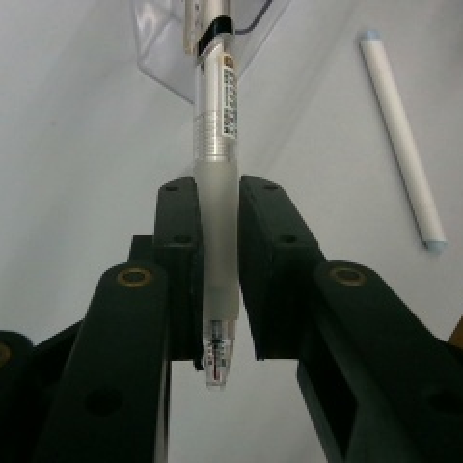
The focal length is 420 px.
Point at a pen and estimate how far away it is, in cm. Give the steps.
Location: (213, 145)
Opposite edges: (197, 195), (237, 193)
Size in pixels = sqrt((237 - 197)^2 + (195 - 193)^2) = 40 px
True size ≈ 1.1 cm
Distance = focal length * true size / size in pixels = 420 * 1.1 / 40 = 11.6 cm
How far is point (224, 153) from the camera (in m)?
0.108
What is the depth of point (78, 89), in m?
0.264
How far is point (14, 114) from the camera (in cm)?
26.1
